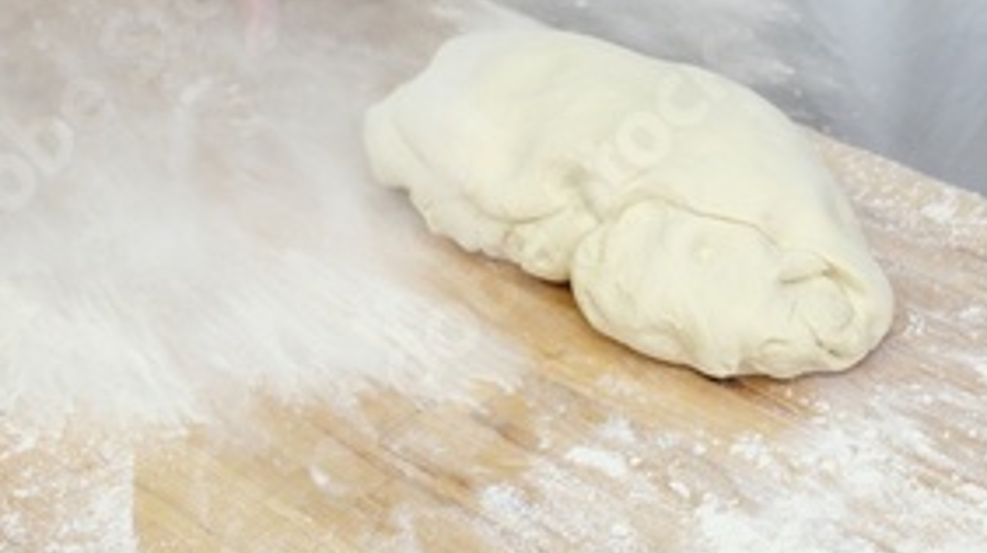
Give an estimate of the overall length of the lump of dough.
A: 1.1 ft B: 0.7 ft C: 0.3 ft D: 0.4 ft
A

